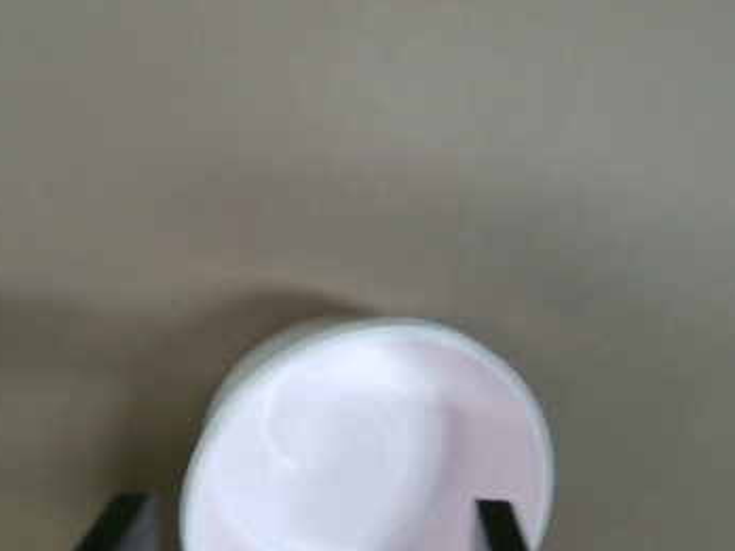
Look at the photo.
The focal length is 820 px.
the pink bowl near x=357, y=511 camera distance (centimeters):
28.1
straight-line distance the pink bowl near x=357, y=511 to the point at x=296, y=201 (centimeters):
10.8
front-most of the point at x=36, y=142, the point at x=512, y=345:
point at x=36, y=142
the point at x=292, y=351 observed depth (centimeters):
24.3
3D dist the point at x=159, y=368 to the point at x=201, y=343 (centimeters):
1.6
the point at x=296, y=201 distance from lens (centimeters):
27.0
the point at x=459, y=83 observed depth (centimeters):
27.9
